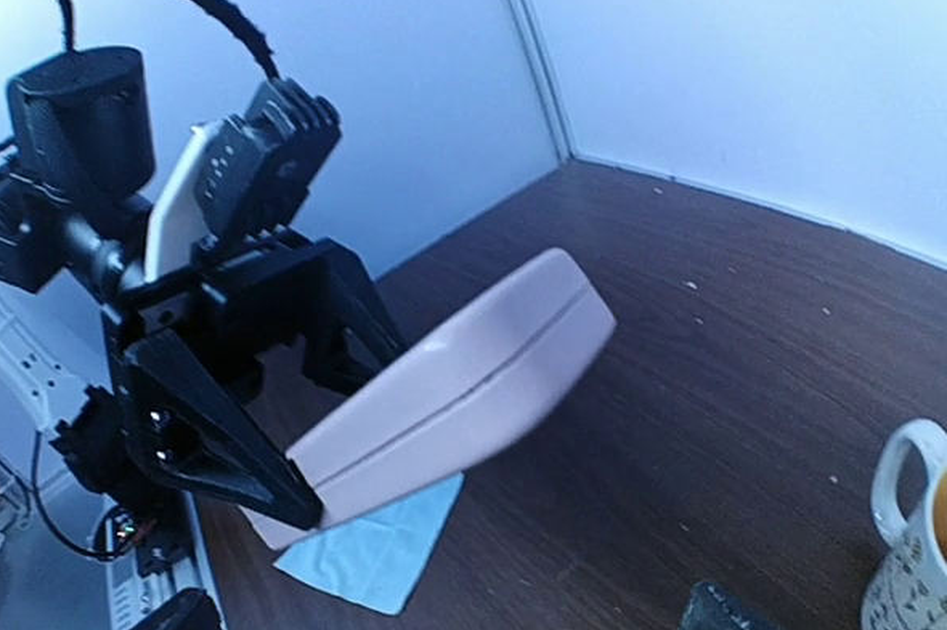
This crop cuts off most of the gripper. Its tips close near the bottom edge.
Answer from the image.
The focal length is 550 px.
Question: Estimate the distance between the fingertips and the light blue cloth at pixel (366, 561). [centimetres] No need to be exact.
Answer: 33 cm.

